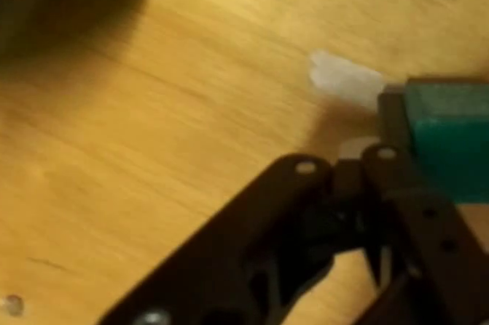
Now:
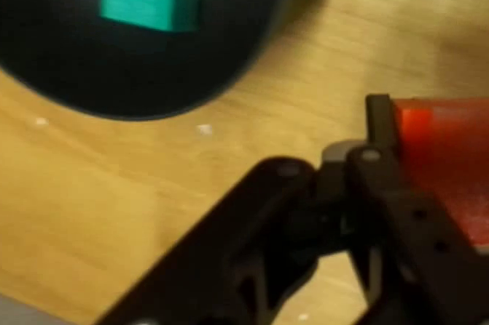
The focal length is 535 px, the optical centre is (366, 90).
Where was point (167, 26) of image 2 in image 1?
out of view
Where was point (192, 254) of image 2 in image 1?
on the gripper
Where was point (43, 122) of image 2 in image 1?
out of view
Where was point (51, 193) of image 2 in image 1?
out of view
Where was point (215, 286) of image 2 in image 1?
on the gripper
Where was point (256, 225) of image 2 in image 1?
on the gripper
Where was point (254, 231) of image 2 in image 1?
on the gripper
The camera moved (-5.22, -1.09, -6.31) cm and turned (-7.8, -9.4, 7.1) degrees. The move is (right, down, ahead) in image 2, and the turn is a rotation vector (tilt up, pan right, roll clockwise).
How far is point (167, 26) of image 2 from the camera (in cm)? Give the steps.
Same point in image 1: out of view, so can't triangulate
Estimated depth ≈ 24.9 cm
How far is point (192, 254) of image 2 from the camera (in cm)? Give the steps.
Same point in image 1: it moves with the camera, so can't triangulate
Estimated depth ≈ 9.1 cm
